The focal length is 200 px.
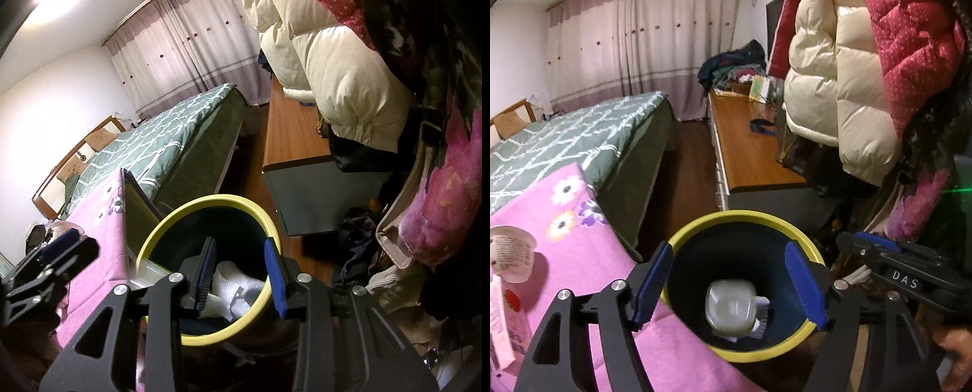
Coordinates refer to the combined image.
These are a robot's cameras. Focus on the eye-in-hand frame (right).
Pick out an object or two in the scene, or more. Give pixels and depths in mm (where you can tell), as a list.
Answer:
- pink carton (496, 316)
- green quilted bed (564, 140): 988 mm
- pale green bottle (731, 309): 333 mm
- wooden dresser (747, 153): 765 mm
- paper cup (511, 253)
- pink flowered tablecloth (575, 258): 192 mm

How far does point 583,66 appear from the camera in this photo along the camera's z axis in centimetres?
186.0

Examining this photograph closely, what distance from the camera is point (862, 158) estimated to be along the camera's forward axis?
0.869ft

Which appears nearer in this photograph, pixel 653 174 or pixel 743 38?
pixel 653 174

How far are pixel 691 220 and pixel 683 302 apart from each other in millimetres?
1083

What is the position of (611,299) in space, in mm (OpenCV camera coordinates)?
(-47, 41, 62)

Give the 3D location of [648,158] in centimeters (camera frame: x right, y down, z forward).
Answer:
(-50.8, -23.5, 116.0)

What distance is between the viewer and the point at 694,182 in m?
1.678

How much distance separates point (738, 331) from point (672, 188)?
55.91 inches

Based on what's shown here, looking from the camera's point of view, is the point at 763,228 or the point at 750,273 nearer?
the point at 763,228

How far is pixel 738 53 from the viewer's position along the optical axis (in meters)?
1.779

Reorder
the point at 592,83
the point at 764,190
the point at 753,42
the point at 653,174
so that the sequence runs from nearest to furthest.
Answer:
the point at 764,190 → the point at 653,174 → the point at 753,42 → the point at 592,83

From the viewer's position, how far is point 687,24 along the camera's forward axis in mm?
1884

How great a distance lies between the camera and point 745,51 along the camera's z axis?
1771 millimetres

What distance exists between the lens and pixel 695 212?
1401 millimetres

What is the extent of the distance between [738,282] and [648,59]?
2882mm

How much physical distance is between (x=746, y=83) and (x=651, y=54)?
61.96 inches

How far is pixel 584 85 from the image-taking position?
2.043m
